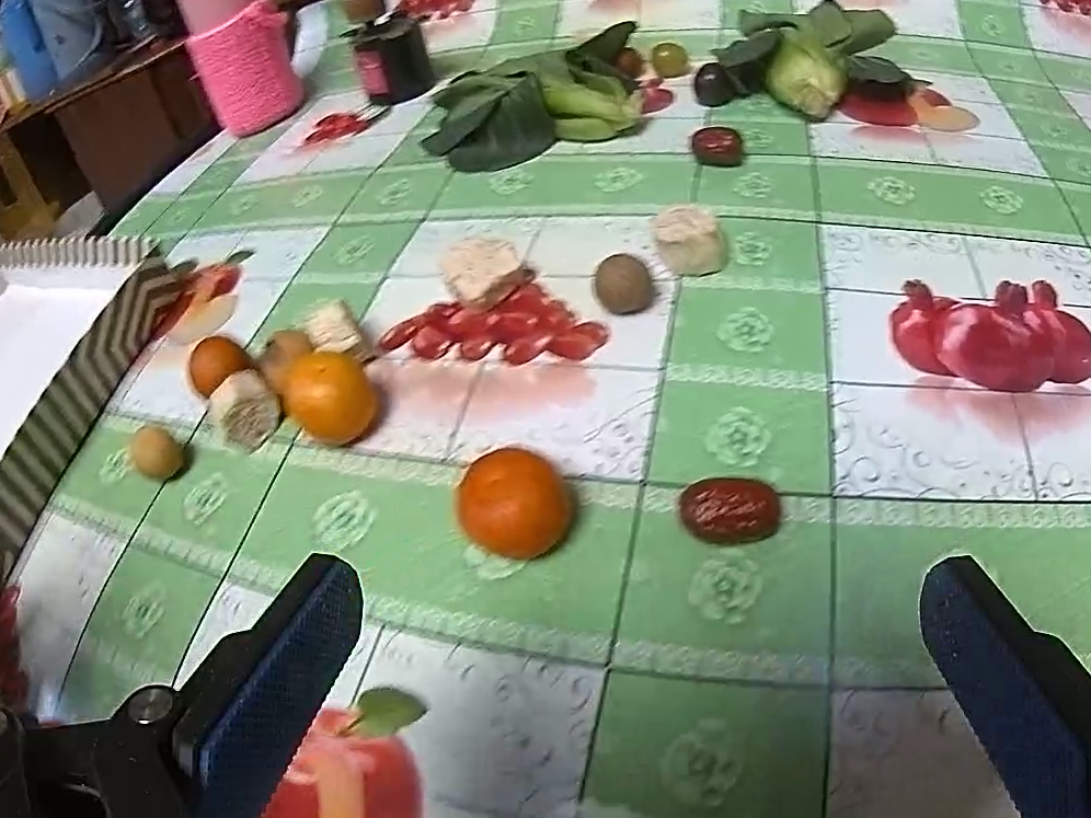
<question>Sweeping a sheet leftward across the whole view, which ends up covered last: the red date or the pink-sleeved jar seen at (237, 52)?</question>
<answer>the pink-sleeved jar</answer>
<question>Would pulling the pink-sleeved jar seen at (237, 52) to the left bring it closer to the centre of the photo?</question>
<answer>no</answer>
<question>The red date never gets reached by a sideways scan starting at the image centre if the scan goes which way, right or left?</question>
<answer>left</answer>
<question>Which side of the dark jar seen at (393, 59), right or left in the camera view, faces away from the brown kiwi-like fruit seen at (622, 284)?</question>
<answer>left</answer>
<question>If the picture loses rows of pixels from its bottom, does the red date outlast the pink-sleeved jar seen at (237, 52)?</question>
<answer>no</answer>
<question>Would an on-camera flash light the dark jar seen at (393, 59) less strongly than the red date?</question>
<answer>yes</answer>
